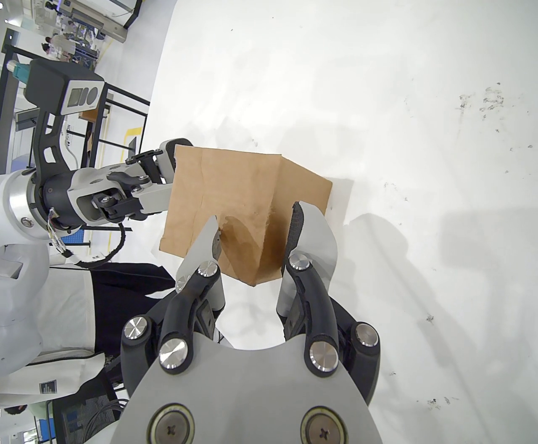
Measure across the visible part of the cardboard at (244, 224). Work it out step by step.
Physical span ≈ 7.4 cm
Edge pixels: (235, 278), (256, 153)
Apparent span = √((256 - 235)² + (278 - 153)²) = 127 px
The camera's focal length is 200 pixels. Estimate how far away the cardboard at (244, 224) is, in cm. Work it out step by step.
Distance = focal length × physical span / apparent span = 200 × 7.4 / 127 = 11.7 cm
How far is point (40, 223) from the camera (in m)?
0.181
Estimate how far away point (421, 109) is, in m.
0.130
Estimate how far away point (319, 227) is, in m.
0.090
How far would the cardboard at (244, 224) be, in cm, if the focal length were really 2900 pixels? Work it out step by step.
Distance = focal length × physical span / apparent span = 2900 × 7.4 / 127 = 169.0 cm
